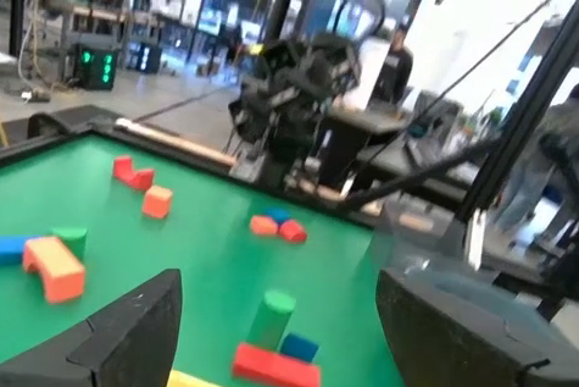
What is the longest measurement of the red bar seen at 279,371?
[A] 1.0 cm
[B] 7.6 cm
[C] 2.0 cm
[D] 3.9 cm
=> [B] 7.6 cm
Give me the width of the red bar seen at 279,371, please.
[A] 28.5 cm
[B] 2.7 cm
[C] 5.9 cm
[D] 13.0 cm
=> [B] 2.7 cm
